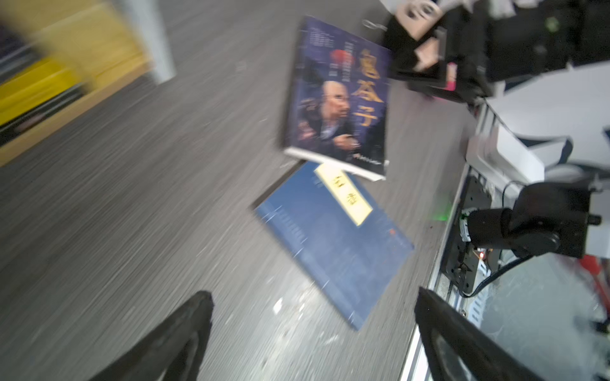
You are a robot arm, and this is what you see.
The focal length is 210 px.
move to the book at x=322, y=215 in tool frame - 1.5 cm right / 6.4 cm down / 15.7 cm forward
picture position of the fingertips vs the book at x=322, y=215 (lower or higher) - lower
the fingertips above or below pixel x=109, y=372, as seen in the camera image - above
